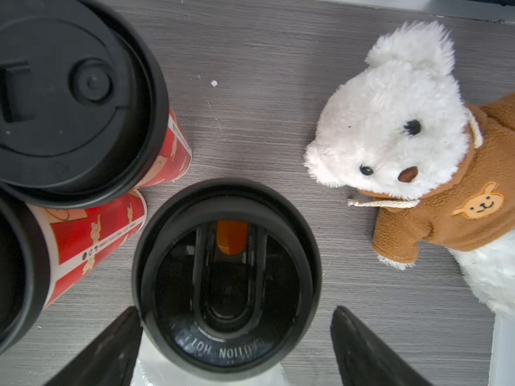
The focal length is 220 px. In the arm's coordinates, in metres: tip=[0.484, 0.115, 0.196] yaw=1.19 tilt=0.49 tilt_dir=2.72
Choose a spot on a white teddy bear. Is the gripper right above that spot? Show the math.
White teddy bear: pixel (389, 123)
Spot straight below the gripper: (241, 316)
Offset right in the image ≈ 0.124 m
Offset up in the image ≈ 0.106 m
Image right, in the arm's axes = (cos(yaw), sin(yaw)) = (cos(1.19), sin(1.19)) = (0.372, 0.928)
Image up, in the arm's axes = (-sin(yaw), cos(yaw)) = (-0.928, 0.372)
Move = offset right × image right + offset up × image up = 0.124 × (0.372, 0.928) + 0.106 × (-0.928, 0.372) = (-0.052, 0.155) m
Target = tip + move = (0.484, 0.115) + (-0.052, 0.155) = (0.432, 0.270) m
Length of the move = √((-0.052)² + 0.155²) = 0.163 m
Lined up (within 0.02 m)? 0.163 ≥ 0.02, so no
